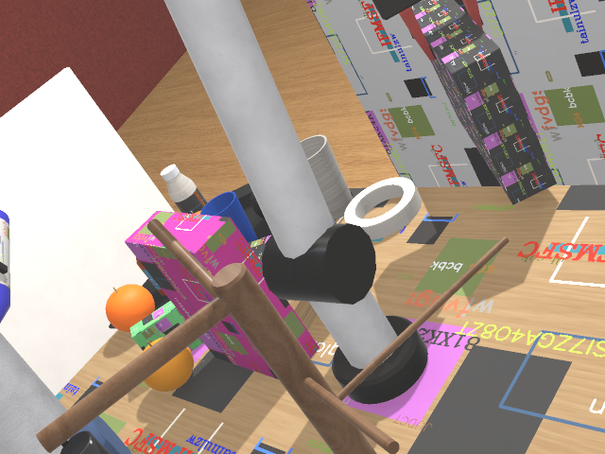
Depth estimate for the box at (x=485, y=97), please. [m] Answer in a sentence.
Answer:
The box at (x=485, y=97) sits about 0.826 m away.
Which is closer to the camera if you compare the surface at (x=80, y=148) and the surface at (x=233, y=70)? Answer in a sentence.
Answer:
The surface at (x=233, y=70) is the nearer one.
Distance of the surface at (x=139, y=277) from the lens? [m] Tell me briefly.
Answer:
Roughly 1.603 m.
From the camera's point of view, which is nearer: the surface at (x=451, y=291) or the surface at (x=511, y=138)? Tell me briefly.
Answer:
The surface at (x=451, y=291), by the look of it.
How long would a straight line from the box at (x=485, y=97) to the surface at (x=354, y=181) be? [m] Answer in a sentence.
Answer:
I'd say 2.019 m.
